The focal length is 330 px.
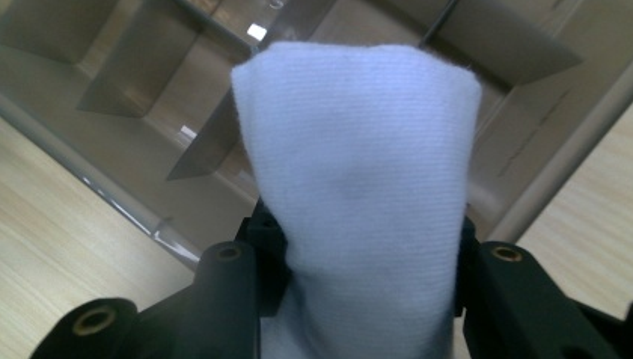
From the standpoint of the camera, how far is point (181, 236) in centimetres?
12.5

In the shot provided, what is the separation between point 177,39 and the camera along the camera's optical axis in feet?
0.622

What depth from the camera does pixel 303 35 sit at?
0.602 ft

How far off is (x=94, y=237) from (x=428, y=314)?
225mm

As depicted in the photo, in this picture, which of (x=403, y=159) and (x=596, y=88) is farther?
(x=596, y=88)

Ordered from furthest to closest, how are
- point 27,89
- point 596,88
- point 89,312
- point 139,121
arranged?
1. point 139,121
2. point 27,89
3. point 596,88
4. point 89,312

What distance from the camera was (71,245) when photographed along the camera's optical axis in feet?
0.713

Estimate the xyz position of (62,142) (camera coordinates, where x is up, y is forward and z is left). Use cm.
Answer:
(1.4, 12.7, 9.9)

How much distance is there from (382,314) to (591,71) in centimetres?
12.6

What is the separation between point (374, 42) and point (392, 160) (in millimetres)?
148

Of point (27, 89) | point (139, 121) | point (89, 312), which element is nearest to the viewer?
point (89, 312)

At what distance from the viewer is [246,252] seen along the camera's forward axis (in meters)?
0.072

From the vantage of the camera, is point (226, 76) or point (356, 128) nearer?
point (356, 128)

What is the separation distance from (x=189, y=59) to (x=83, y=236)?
0.136 metres

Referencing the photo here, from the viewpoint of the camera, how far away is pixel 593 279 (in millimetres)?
184

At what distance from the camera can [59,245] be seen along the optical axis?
218mm

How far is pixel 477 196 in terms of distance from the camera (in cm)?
13.9

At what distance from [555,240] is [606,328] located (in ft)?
0.480

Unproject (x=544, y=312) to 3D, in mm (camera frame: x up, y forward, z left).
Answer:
(-22, 55, -38)

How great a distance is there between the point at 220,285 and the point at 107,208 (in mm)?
193

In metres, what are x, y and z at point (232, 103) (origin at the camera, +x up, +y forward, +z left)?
(0.037, 0.160, 0.041)

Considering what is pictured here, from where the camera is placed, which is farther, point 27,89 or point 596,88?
point 27,89

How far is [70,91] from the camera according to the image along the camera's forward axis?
172mm
